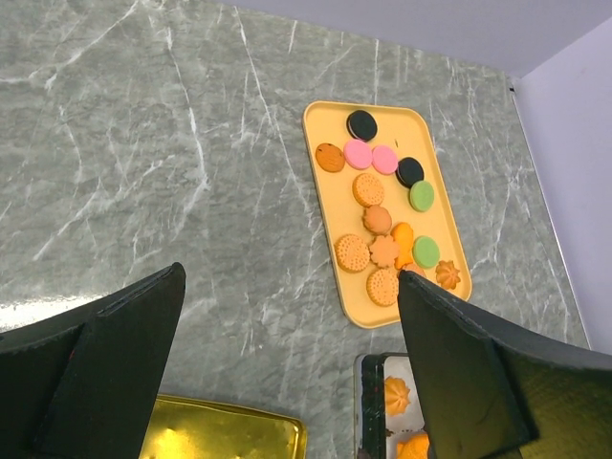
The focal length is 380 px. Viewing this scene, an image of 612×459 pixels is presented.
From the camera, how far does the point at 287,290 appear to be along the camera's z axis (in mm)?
432

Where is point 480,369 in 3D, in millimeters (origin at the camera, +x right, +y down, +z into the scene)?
(37, 29, 79)

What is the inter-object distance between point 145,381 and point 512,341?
0.337 ft

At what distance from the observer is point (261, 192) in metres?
0.451

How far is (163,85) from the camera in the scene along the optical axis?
43.3 cm

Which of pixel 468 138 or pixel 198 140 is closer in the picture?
pixel 198 140

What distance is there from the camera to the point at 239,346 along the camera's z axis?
393 mm

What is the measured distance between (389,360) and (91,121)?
43.5 centimetres

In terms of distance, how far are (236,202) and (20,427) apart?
374 millimetres

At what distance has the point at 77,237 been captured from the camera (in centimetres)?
35.4

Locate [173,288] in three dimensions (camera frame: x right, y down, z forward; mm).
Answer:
(-49, 21, 139)

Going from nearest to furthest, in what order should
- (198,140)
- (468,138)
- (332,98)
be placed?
(198,140), (332,98), (468,138)

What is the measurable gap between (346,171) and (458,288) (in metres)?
0.236

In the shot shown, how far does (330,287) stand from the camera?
45.7cm

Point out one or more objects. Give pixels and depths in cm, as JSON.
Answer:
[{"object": "table", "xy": [289, 274], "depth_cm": 43.8}]

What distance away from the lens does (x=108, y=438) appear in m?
0.095

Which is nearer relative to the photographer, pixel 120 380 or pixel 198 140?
pixel 120 380

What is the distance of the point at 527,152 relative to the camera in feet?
2.368
